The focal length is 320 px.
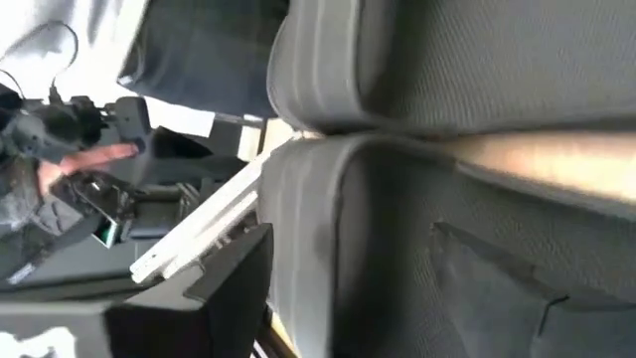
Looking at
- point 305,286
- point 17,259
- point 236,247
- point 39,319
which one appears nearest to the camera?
point 39,319

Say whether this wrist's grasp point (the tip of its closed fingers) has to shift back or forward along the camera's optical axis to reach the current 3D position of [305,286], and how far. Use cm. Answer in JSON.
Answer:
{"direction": "forward", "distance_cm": 2.4}

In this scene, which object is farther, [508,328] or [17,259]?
[17,259]

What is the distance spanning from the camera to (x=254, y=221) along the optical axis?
0.245 meters

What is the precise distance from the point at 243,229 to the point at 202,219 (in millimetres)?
34

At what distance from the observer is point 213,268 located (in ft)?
0.230

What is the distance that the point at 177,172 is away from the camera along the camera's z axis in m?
0.924

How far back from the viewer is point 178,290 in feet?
0.199

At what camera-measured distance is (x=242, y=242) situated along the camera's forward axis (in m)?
0.087

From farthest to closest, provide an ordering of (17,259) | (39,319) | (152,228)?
(152,228) → (17,259) → (39,319)

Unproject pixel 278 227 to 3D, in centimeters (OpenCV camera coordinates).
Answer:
(-2.2, 2.5, 17.1)

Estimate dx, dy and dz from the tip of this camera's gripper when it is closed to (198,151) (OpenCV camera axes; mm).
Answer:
(-394, -111, 907)

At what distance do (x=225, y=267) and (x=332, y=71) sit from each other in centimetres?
8.1

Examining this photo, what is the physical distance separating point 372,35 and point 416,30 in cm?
1.6

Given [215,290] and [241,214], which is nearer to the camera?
[215,290]

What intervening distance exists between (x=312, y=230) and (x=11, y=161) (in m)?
0.334

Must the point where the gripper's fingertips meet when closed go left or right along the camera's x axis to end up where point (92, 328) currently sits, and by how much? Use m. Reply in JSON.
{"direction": "left", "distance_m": 0.035}

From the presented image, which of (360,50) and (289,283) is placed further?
(289,283)

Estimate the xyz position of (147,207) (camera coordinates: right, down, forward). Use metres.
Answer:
(-0.217, 0.033, 0.403)

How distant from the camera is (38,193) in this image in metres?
0.316

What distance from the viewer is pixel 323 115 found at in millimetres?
138

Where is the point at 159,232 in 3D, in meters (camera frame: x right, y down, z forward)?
(-0.204, 0.065, 0.407)

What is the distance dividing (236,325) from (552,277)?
68mm

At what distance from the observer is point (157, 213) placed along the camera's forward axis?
16.00 inches

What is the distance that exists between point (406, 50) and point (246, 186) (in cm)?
15.3

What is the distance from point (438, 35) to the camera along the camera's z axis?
10.9 centimetres

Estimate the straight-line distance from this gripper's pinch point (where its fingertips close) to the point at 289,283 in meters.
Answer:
0.055
